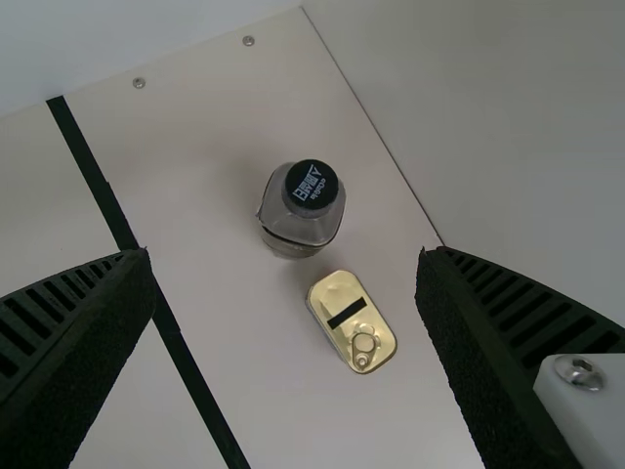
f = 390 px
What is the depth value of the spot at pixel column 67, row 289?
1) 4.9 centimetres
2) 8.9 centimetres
2) 8.9 centimetres
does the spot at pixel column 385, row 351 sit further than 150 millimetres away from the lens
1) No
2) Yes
2) Yes
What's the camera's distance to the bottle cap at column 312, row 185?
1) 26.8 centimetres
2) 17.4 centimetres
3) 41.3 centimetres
1) 26.8 centimetres
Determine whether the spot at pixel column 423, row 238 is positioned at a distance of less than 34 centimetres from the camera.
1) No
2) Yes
1) No
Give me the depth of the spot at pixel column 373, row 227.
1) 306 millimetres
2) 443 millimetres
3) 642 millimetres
2) 443 millimetres
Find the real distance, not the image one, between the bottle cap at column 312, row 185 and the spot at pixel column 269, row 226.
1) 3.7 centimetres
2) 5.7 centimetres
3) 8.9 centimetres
2) 5.7 centimetres
